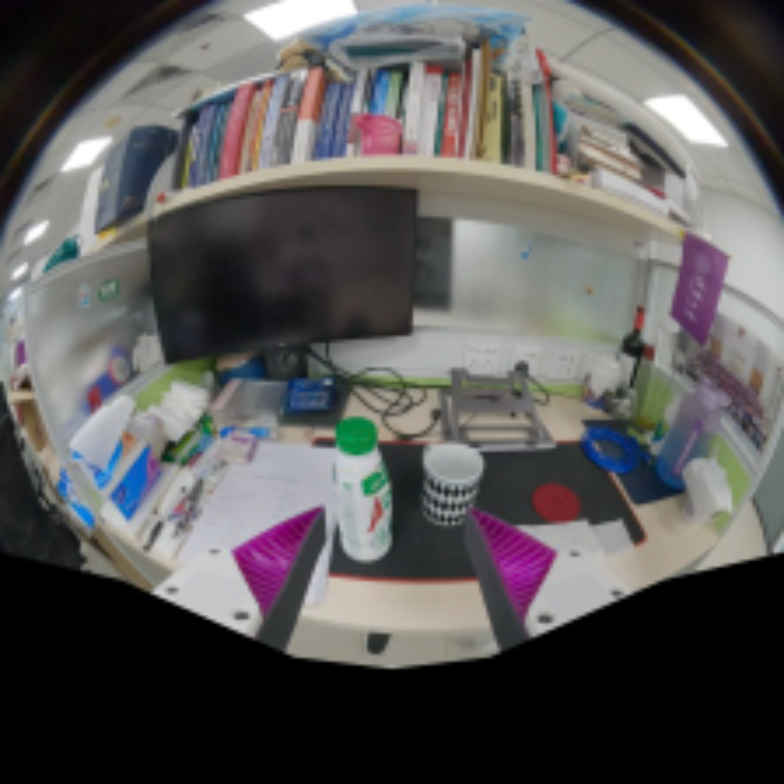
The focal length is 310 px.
Input: If the box drawn around the black-and-white patterned cup is expanded until it covers the dark monitor too, which vertical edge of the box stays where it was, the left or right one?
Output: right
Input: Using top-left origin pixel coordinates, which of the dark monitor or the white bottle at 362,495 has the minimum vertical coordinate?
Output: the dark monitor
Input: Cutting a strip off one side of this photo to lose the dark monitor but keep the black-and-white patterned cup, which side should I cut, right or left?
Output: left
Input: Which is safer from a crop that removes the top part of the photo, the dark monitor or the white bottle at 362,495?
Output: the white bottle
